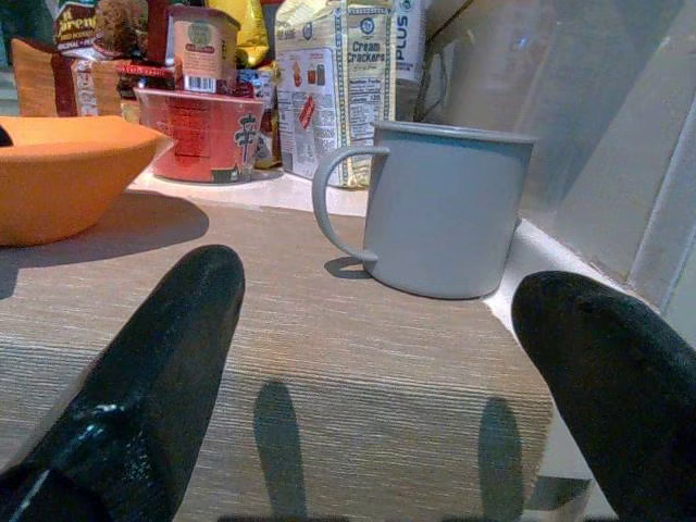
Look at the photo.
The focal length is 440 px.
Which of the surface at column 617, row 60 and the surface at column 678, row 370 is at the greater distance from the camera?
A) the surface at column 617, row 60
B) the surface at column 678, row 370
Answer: A) the surface at column 617, row 60
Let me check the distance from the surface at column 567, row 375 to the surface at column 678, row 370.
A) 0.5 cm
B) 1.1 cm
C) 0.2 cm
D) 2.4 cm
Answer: D) 2.4 cm
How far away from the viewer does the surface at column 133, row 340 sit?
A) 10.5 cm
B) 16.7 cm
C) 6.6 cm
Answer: C) 6.6 cm
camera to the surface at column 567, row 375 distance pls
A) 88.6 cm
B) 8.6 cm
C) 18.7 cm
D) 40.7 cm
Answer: B) 8.6 cm
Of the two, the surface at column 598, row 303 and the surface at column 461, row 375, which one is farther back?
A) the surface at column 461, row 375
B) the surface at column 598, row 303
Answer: A) the surface at column 461, row 375
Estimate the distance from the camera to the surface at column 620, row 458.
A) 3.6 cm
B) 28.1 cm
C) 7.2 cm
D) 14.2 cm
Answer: C) 7.2 cm
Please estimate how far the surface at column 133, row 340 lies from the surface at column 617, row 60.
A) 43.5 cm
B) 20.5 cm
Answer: B) 20.5 cm
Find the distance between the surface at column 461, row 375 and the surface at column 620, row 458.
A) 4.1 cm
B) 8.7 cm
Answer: B) 8.7 cm
